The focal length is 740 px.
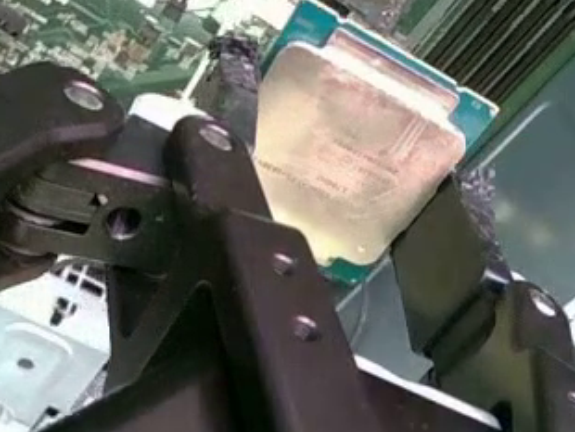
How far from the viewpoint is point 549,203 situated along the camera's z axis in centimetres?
25.7

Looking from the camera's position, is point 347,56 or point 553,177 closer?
point 347,56

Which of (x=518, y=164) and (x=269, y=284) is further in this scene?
(x=518, y=164)

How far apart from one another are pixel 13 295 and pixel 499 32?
20.2 cm

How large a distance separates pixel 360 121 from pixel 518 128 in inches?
6.87

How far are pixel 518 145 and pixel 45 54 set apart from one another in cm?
19.1

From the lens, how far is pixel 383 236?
0.158 meters

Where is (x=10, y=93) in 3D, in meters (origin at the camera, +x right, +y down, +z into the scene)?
(-0.036, -0.016, 0.096)

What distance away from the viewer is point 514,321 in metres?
0.115

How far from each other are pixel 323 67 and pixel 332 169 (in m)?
0.022

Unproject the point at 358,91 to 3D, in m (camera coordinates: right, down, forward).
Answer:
(0.013, -0.023, 0.138)

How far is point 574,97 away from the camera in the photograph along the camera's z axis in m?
0.274

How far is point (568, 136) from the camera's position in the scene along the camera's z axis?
26.6cm

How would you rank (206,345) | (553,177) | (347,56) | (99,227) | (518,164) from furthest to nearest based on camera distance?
(518,164) > (553,177) > (347,56) > (99,227) > (206,345)

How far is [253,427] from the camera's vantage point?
69mm

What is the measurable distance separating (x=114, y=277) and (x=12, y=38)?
0.690 ft

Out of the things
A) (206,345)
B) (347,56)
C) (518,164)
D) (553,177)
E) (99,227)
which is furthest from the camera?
(518,164)

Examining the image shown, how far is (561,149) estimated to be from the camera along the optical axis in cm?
26.6

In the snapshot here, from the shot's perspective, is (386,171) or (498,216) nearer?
(386,171)

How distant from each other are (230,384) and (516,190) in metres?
0.225

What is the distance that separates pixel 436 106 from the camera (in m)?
0.142

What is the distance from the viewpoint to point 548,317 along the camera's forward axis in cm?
11.9

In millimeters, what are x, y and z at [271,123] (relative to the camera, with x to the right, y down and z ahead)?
(-3, -18, 142)
